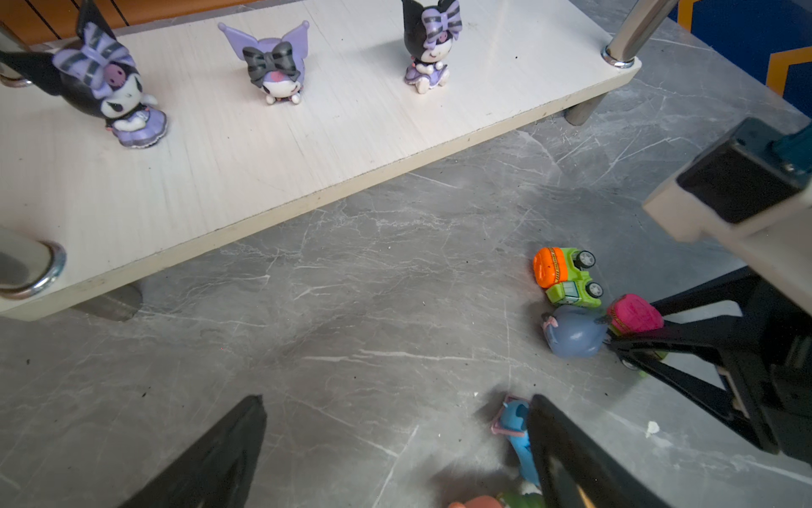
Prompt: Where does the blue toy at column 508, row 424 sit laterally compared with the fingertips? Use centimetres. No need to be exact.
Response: 7 centimetres to the right

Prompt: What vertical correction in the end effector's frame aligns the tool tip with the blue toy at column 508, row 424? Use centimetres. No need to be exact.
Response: 8 centimetres down

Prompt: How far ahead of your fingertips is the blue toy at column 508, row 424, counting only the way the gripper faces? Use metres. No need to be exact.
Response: 0.05 metres

